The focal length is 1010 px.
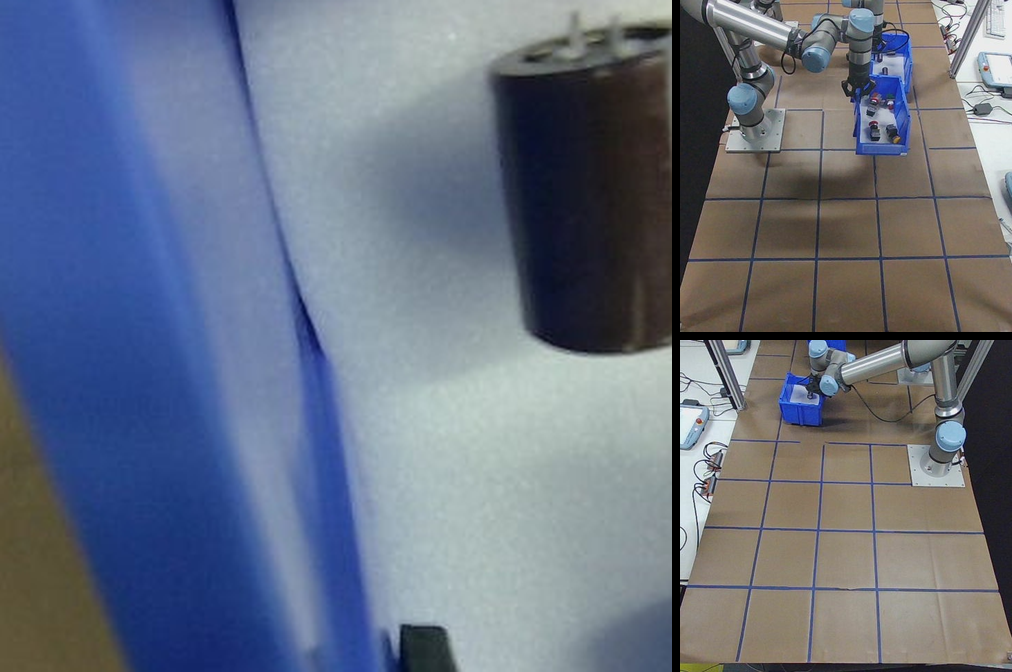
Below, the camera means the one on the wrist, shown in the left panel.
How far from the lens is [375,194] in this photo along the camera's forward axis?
20.0cm

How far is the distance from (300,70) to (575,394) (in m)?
0.09

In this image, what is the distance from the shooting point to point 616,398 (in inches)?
8.76

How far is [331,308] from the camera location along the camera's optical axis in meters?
0.21

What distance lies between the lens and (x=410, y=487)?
0.747ft

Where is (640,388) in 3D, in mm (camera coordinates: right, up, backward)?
(66, -11, -222)

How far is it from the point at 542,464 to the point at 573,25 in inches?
3.73

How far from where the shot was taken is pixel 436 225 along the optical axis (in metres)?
0.20

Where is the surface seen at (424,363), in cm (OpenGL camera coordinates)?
(1.9, -0.6, -21.6)

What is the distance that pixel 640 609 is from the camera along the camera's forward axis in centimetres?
24.6

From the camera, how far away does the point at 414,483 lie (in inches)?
8.94

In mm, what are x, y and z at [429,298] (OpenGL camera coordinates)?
(19, 8, -210)

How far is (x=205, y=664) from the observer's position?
0.08 metres

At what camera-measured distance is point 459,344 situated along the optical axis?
21.5 centimetres

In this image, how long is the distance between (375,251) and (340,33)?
43 mm
